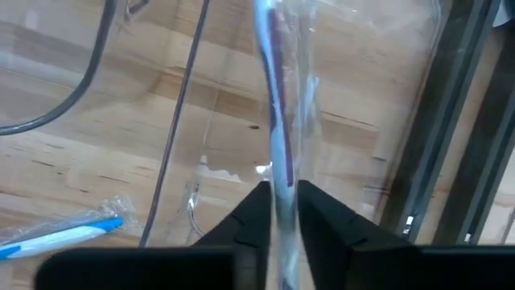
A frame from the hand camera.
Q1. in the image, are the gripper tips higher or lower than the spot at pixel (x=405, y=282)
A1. Higher

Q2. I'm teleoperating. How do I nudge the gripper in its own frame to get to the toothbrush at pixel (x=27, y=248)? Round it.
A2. Left: 16 centimeters, down: 7 centimeters, forward: 4 centimeters

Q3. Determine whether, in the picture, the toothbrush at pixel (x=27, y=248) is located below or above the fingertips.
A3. Below

